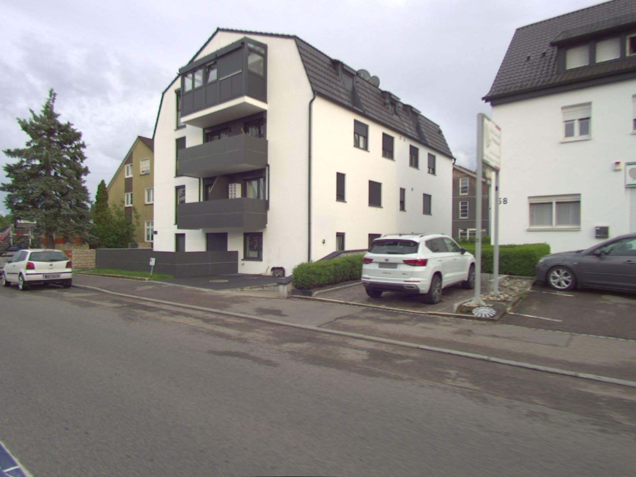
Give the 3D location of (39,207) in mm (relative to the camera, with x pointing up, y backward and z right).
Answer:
(2178, -27534, -20187)

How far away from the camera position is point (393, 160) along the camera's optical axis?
76.9ft

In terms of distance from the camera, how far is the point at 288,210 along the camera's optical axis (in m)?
17.9

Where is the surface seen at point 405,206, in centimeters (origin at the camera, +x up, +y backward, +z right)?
(190, -2473, 534)

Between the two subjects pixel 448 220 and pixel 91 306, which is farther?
pixel 448 220

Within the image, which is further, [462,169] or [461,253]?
[462,169]

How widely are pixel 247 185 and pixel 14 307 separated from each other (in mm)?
11734

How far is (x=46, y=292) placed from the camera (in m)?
13.4

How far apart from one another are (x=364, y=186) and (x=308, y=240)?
207 inches

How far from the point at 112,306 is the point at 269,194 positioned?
31.8 ft

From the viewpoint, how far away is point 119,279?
17291mm

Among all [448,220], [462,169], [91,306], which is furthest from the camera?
[462,169]

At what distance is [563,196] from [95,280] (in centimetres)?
1988

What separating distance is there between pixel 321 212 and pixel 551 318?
1112 centimetres

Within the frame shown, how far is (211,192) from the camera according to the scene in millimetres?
19298

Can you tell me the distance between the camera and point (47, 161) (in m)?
25.3

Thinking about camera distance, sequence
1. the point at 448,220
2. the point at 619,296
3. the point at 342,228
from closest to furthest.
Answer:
the point at 619,296
the point at 342,228
the point at 448,220

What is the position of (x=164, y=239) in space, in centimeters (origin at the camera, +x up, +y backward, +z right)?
(-6, -2409, -952)

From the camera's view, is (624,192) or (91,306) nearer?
(91,306)

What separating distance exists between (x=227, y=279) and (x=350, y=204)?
23.0ft

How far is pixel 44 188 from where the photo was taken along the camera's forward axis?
25863mm

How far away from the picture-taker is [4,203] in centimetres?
2522

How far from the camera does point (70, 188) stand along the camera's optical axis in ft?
89.2
